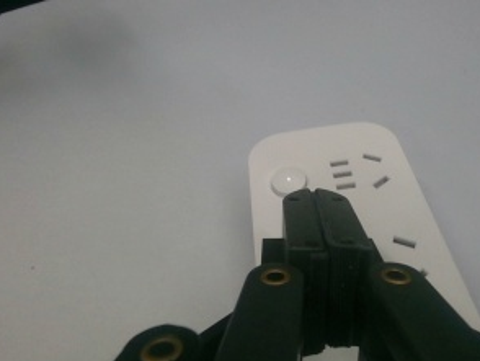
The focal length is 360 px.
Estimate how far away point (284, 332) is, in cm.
5.6
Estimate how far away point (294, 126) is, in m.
0.217
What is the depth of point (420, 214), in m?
0.135
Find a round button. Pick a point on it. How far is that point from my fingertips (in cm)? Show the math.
Where the fingertips would meet: pixel (302, 216), depth ≈ 11.2 cm
Round button: pixel (289, 180), depth ≈ 15.0 cm
Ahead = object depth − fingertip depth = 15.0 − 11.2 = 3.8 cm
Right of the fingertips ≈ -0.2 cm
Down from the fingertips ≈ -1.3 cm
Straight-line distance = √(ahead² + right² + down²) = √(3.8² + (-0.2)² + (-1.3)²) = 4.0 cm
